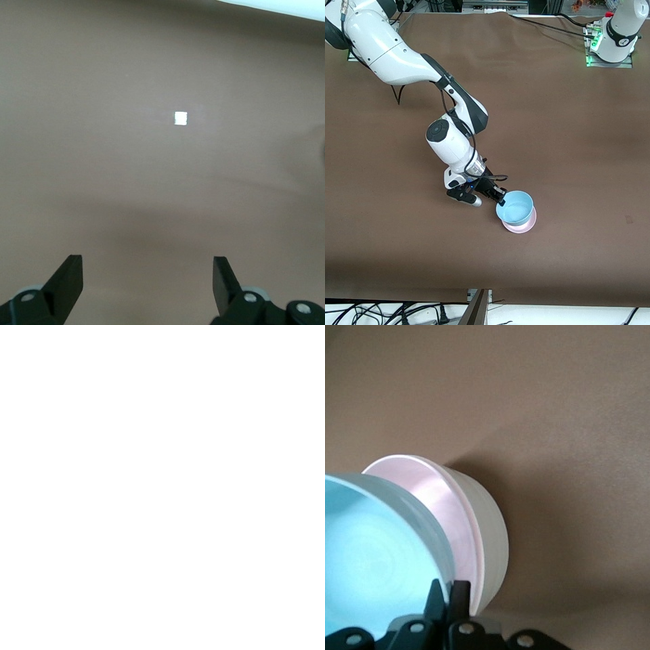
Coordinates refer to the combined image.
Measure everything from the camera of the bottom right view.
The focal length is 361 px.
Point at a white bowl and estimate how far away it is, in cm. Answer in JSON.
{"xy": [491, 524], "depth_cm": 22.0}
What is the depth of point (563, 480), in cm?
21.6
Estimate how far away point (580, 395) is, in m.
0.21
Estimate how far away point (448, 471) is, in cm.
23.2
